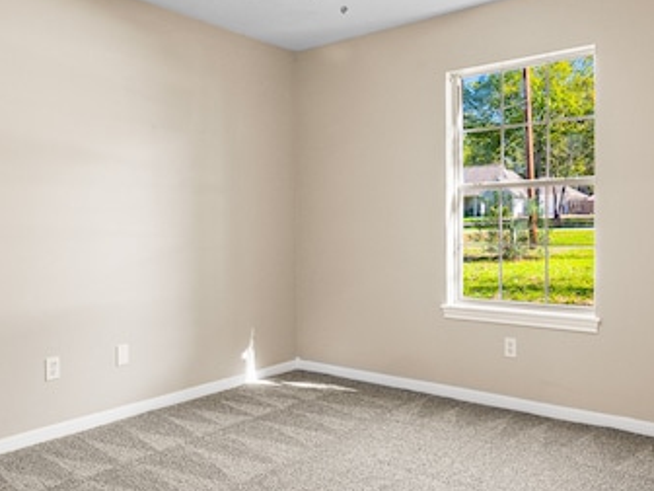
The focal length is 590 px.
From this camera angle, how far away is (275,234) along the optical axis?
483cm

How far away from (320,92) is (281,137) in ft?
1.59

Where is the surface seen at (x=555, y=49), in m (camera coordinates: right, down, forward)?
(1.42, -1.22, 3.62)

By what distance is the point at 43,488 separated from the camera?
9.04 ft

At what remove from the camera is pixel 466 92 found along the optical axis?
4.15m

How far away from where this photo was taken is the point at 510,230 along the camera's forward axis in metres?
4.00

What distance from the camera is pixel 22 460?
307 cm

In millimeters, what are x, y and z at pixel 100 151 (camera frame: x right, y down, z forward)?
(-1395, -586, 3603)

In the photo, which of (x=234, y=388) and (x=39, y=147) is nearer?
(x=39, y=147)

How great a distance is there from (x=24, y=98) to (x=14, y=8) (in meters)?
0.48

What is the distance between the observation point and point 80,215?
11.5ft

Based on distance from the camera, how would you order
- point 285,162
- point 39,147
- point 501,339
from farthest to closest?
1. point 285,162
2. point 501,339
3. point 39,147

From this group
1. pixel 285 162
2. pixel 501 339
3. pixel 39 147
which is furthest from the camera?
pixel 285 162

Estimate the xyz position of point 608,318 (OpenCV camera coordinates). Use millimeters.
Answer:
(1649, 422, 3503)

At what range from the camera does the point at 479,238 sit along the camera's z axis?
4154mm

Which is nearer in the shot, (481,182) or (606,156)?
(606,156)

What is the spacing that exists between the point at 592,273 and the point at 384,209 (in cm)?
151

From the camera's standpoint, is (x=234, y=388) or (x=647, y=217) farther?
(x=234, y=388)

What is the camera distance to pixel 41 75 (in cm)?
329

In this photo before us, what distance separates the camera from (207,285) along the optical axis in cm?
429

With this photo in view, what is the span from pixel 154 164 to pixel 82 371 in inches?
54.0

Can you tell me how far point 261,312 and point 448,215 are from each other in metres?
1.66

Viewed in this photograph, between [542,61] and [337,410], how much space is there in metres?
2.61
